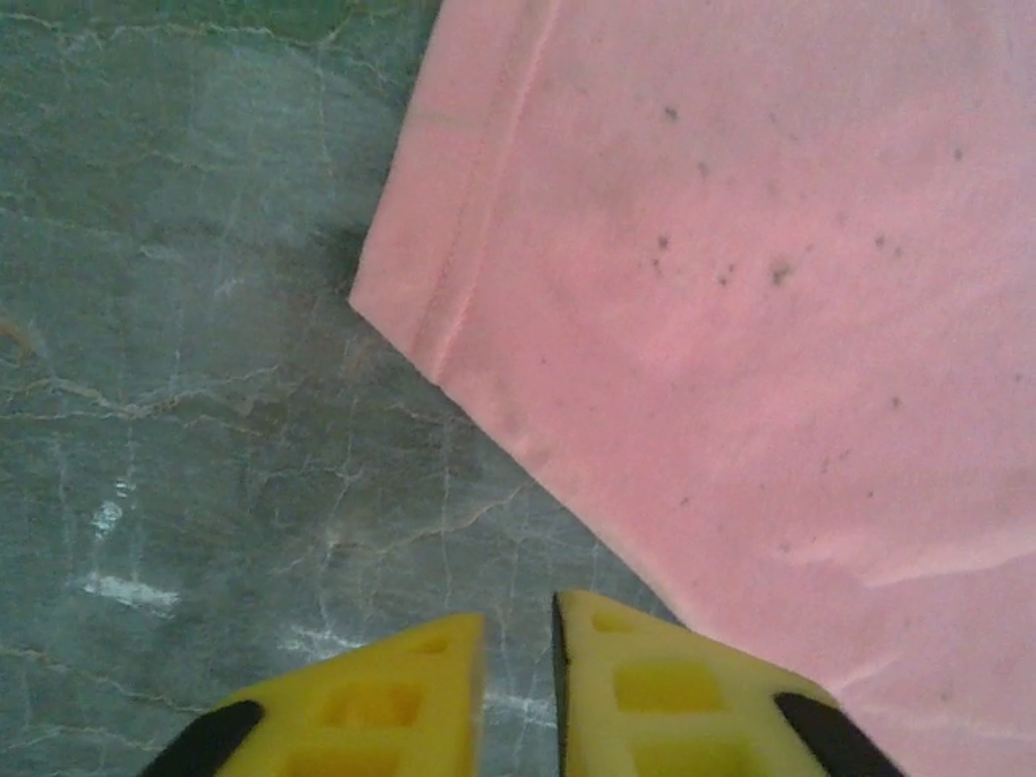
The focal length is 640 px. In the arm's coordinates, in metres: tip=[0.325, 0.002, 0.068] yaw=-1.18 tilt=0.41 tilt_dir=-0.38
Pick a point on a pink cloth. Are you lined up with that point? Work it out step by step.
Pink cloth: at (706, 250)
Going straight down, the gripper lands at: (448, 502)
Offset right in the picture ≈ 0.065 m
Offset up in the picture ≈ 0.058 m
Picture right, in the arm's axes = (cos(yaw), sin(yaw)) = (cos(-1.18), sin(-1.18)) = (0.381, -0.925)
Picture up, in the arm's axes = (-sin(yaw), cos(yaw)) = (0.925, 0.381)
Move = offset right × picture right + offset up × picture up = 0.065 × (0.381, -0.925) + 0.058 × (0.925, 0.381) = (0.078, -0.038) m
New position = tip + move = (0.325, 0.002) + (0.078, -0.038) = (0.403, -0.036) m
Distance to move = √(0.078² + (-0.038)²) = 0.087 m
Lined up (within 0.02 m)? 0.087 ≥ 0.02, so no
